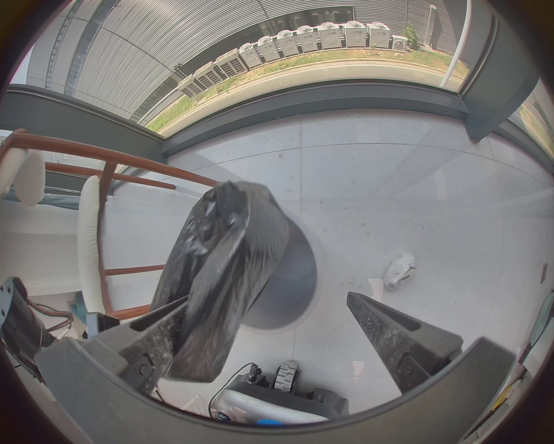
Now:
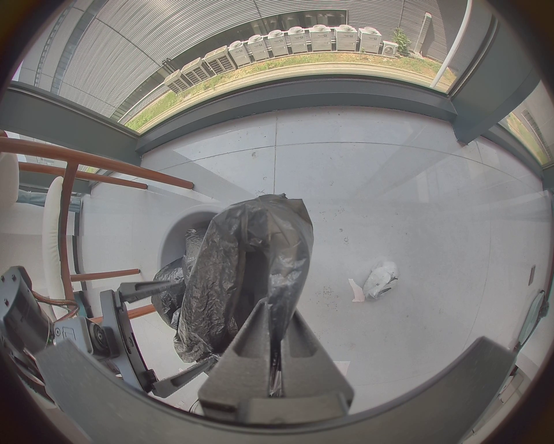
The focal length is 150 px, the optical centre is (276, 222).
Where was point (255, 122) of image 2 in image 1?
[280, 126]
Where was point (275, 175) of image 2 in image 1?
[301, 175]
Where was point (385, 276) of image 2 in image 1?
[404, 266]
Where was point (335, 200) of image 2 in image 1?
[357, 197]
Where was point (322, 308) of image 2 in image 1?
[345, 298]
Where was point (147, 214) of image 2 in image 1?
[175, 212]
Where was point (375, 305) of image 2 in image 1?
[394, 295]
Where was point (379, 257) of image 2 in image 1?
[398, 249]
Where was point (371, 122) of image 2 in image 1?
[388, 123]
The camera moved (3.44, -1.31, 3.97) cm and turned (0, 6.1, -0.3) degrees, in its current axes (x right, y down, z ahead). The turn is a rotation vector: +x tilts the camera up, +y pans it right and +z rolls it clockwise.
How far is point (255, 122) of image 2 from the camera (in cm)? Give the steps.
Same point in image 1: (280, 126)
Lens distortion: too large to triangulate
Depth ≈ 44.6 cm
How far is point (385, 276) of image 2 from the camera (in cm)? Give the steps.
Same point in image 1: (404, 266)
Lens distortion: too large to triangulate
Depth ≈ 27.3 cm
